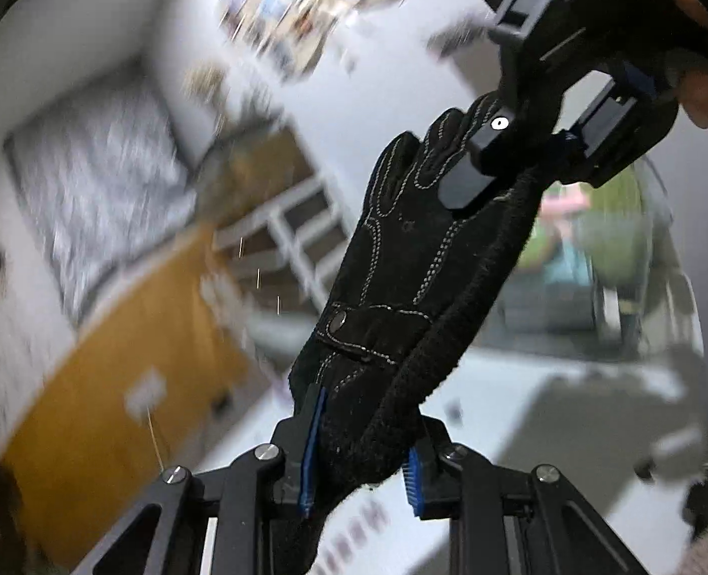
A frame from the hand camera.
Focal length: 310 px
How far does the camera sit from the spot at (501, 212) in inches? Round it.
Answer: It's roughly 3 in from the lens.
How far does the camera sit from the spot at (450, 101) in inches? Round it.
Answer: It's roughly 16 in from the lens.
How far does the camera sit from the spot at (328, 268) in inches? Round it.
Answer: It's roughly 29 in from the lens.
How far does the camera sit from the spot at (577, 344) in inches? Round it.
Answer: It's roughly 11 in from the lens.
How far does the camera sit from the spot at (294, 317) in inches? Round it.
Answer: It's roughly 29 in from the lens.
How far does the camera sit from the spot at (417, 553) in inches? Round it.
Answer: It's roughly 8 in from the lens.
